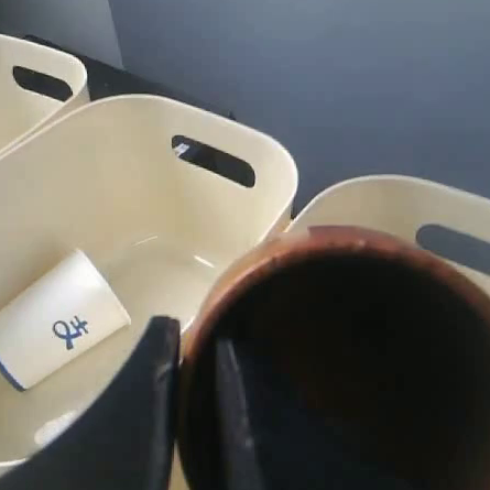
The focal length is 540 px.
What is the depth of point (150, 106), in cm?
38.7
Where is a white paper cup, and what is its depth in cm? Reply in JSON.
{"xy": [71, 309], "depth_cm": 37.3}
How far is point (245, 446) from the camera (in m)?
0.07
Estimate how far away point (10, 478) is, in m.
0.06
